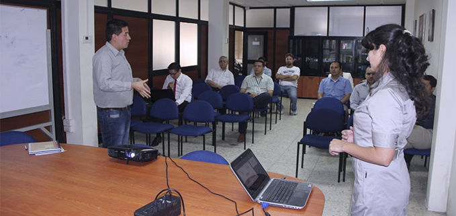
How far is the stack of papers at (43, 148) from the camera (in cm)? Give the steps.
Opposite edges: (27, 149), (61, 146)
Physical size ≈ 26.9 cm
Size in pixels = √((61 − 27)² + (149 − 146)²) = 34 px
Focal length ≈ 370 px
Distance from the camera = focal length × physical size ÷ size in pixels = 370 × 26.9 ÷ 34 = 292.7 cm
